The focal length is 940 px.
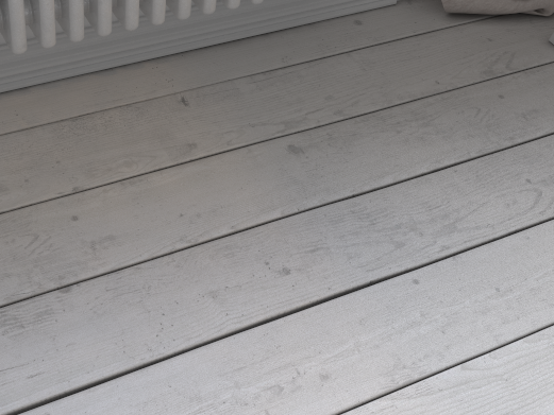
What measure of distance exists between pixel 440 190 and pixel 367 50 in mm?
394

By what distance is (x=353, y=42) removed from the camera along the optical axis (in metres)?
1.86

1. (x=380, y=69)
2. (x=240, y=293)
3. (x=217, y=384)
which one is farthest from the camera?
(x=380, y=69)

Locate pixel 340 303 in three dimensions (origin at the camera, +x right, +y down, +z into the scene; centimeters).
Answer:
(9, 14, 137)

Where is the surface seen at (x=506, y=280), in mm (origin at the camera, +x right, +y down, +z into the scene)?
(349, 112, 1449)

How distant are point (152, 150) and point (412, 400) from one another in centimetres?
60

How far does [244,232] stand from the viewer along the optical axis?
1.45 m

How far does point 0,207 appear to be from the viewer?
142cm

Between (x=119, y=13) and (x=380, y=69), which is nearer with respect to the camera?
(x=119, y=13)

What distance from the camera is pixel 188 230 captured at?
1435 mm

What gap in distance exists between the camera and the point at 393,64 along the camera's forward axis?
1820mm

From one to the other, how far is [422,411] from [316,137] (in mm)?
559

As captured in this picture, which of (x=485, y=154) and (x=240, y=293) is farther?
(x=485, y=154)

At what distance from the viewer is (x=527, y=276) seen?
4.80 ft

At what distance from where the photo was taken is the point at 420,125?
1696 millimetres

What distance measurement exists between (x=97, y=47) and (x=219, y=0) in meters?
0.25

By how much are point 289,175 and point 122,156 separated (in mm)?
276

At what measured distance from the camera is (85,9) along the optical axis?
1.52 meters

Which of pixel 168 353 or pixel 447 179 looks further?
pixel 447 179

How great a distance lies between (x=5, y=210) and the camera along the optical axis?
142 centimetres

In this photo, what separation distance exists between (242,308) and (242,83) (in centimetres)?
53

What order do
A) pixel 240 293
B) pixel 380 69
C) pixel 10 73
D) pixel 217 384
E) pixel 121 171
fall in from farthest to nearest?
pixel 380 69, pixel 10 73, pixel 121 171, pixel 240 293, pixel 217 384

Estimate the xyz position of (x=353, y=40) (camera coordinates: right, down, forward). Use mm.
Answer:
(150, -327, 1862)
